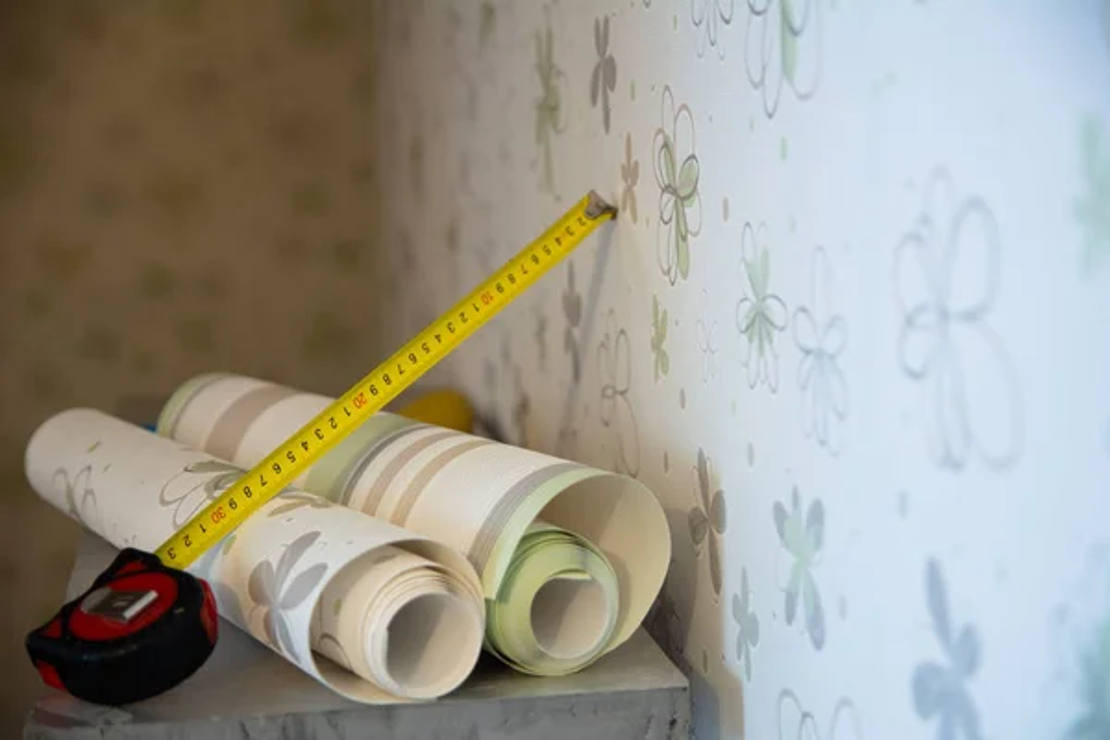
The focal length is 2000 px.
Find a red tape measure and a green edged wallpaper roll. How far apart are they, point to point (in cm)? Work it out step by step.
Red tape measure: pixel (172, 604), depth ≈ 95.5 cm
Green edged wallpaper roll: pixel (472, 507), depth ≈ 102.7 cm
Difference across the image ≈ 14.6 cm
Depth difference = 102.7 - 95.5 = 7.2 cm
Total distance = √(difference across the image² + depth difference²) = √(14.6² + 7.2²) = 16.3 cm
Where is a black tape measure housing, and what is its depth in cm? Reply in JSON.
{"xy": [128, 633], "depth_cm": 93.4}
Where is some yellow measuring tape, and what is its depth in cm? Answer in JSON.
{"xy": [382, 385], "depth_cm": 111.6}
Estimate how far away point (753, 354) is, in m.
0.96
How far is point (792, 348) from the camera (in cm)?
91.4
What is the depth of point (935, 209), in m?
0.79
